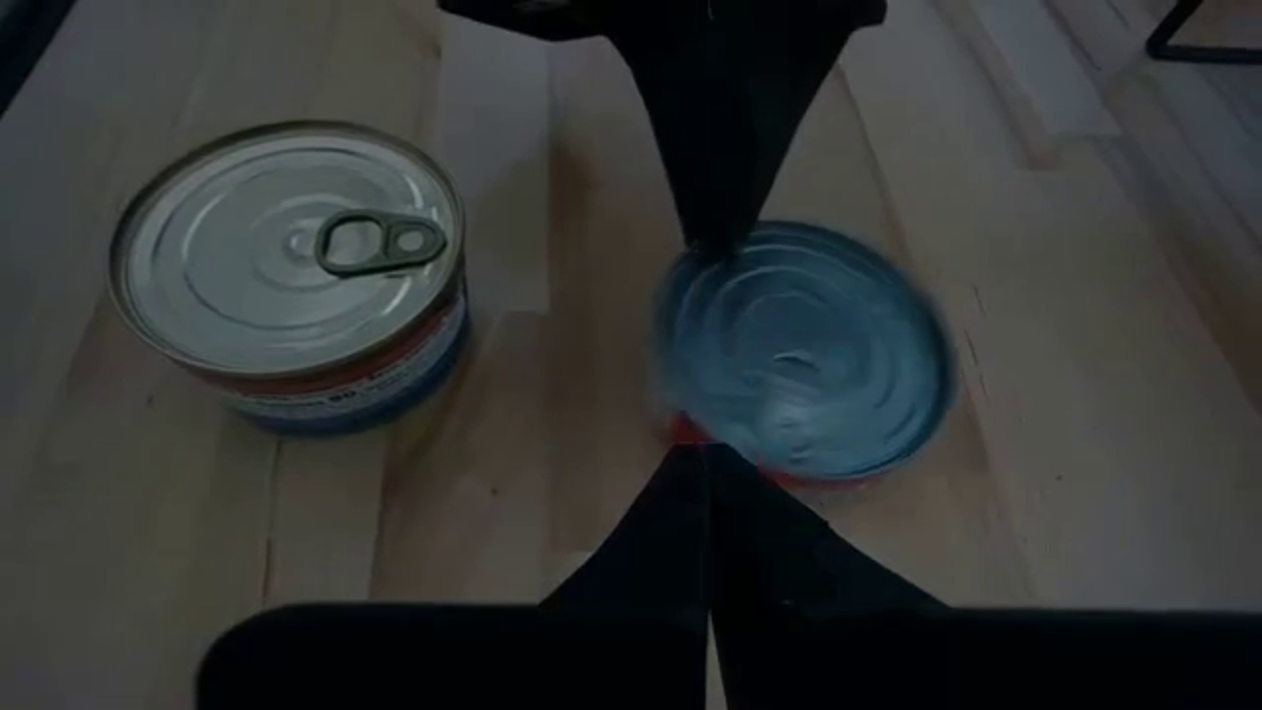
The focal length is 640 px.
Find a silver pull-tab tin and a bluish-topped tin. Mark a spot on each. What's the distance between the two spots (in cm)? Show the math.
Silver pull-tab tin: at (292, 267), depth ≈ 16.1 cm
Bluish-topped tin: at (807, 355), depth ≈ 17.8 cm
Gap in the image plane ≈ 13.6 cm
Depth gap = 17.8 - 16.1 = 1.7 cm
Distance = √(gap in the image plane² + depth gap²) = √(13.6² + 1.7²) = 13.7 cm
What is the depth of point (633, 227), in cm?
23.6
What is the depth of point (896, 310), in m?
0.187
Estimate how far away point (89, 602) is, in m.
0.153
